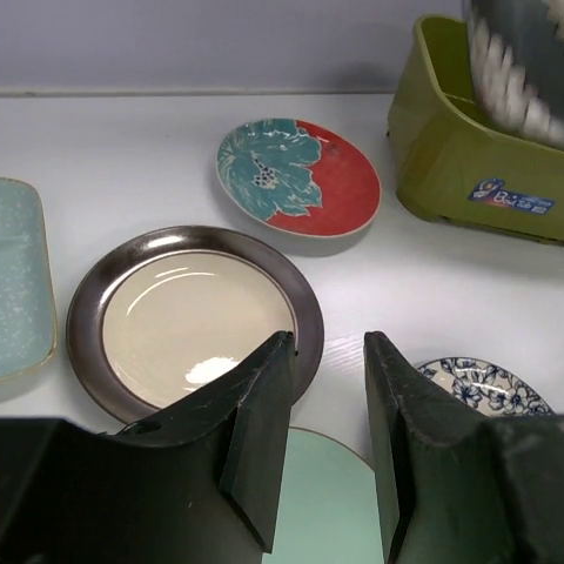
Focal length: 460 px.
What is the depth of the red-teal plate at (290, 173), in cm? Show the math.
Real size: about 20.9 cm
Edge pixels: (218, 151), (379, 204)
Size in the image = sqrt((379 - 218)^2 + (204 - 151)^2) = 169 px
Depth = focal length * real size / size in the image = 460 * 20.9 / 169 = 56.9 cm
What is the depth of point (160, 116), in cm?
59.5
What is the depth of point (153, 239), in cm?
45.5
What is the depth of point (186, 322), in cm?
43.3
